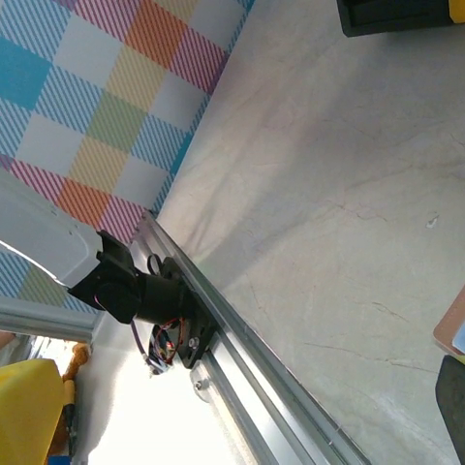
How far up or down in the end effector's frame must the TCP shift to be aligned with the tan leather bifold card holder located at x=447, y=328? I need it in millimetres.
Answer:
Down 86 mm.
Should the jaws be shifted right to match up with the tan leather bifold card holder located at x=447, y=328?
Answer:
Yes.
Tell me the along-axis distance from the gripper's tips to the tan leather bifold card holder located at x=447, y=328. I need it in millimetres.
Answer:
119 mm.
